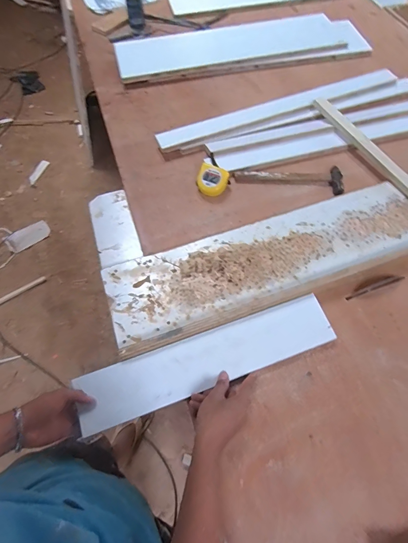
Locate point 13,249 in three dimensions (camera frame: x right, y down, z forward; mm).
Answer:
(-1007, -116, 1635)

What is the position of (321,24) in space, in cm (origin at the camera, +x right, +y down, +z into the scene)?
(44.8, -94.1, 117.7)

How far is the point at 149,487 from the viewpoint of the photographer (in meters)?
1.19

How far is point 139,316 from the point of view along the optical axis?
0.65 metres

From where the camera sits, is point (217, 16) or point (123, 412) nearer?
point (123, 412)

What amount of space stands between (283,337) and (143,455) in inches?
38.91

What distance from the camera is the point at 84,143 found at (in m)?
2.01

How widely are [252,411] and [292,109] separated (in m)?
0.85

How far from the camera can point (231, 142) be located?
2.951 ft

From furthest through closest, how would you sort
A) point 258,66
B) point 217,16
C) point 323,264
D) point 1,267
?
1. point 1,267
2. point 217,16
3. point 258,66
4. point 323,264

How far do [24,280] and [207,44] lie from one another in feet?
4.44

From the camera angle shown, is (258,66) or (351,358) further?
(258,66)

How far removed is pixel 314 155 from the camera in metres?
0.89

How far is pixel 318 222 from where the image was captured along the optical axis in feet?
2.47

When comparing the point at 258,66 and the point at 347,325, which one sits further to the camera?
the point at 258,66

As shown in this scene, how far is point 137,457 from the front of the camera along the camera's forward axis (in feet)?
4.16

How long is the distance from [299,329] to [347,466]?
0.24 m

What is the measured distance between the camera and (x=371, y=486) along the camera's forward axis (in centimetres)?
52.2

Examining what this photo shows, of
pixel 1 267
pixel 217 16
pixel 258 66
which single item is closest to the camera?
pixel 258 66

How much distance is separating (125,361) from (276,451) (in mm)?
316

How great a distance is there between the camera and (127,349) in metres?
0.58

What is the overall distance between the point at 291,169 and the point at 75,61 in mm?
1438

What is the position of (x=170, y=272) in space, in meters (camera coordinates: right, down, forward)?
(-0.076, 0.001, 0.692)
